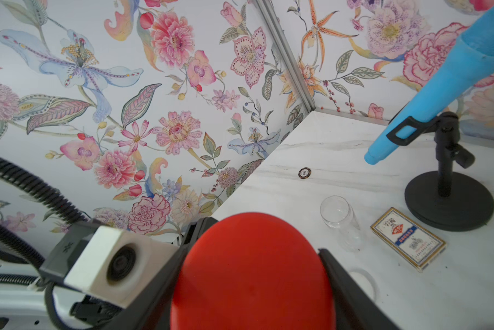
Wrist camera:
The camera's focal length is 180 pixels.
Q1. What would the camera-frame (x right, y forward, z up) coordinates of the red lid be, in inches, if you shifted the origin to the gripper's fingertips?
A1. (0.0, -0.9, 0.2)

